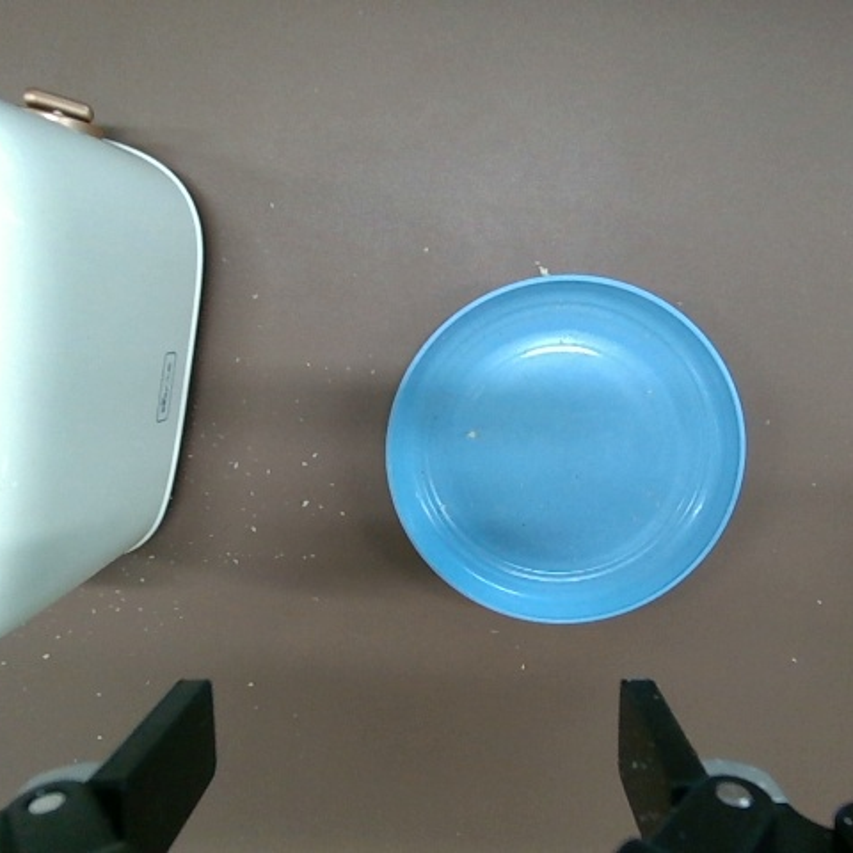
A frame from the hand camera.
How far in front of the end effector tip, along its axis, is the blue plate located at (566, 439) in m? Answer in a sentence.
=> Along where the gripper points, the separation between its tips and the blue plate is 0.239 metres.
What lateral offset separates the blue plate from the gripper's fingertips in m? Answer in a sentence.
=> Taken left-right from the claw, the blue plate is located 0.069 metres right.
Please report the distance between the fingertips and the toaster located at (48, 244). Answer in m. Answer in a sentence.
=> The toaster sits 0.205 metres from the gripper's fingertips.
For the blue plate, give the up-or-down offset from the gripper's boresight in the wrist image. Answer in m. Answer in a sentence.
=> For the arm to point straight at the blue plate, its up/down shift in the gripper's own frame is 0.038 metres up.
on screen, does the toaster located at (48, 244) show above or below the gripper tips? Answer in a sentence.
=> In the picture, the toaster located at (48, 244) is above the gripper tips.
